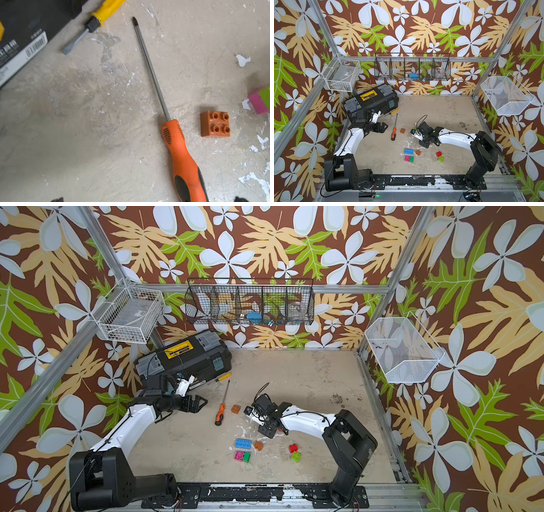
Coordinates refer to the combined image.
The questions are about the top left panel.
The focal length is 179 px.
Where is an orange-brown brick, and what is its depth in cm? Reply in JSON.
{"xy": [214, 123], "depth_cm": 23.7}
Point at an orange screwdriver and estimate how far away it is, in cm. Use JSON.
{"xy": [185, 167], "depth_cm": 20.2}
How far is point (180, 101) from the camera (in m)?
0.251
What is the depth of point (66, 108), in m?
0.206
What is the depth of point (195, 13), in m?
0.297
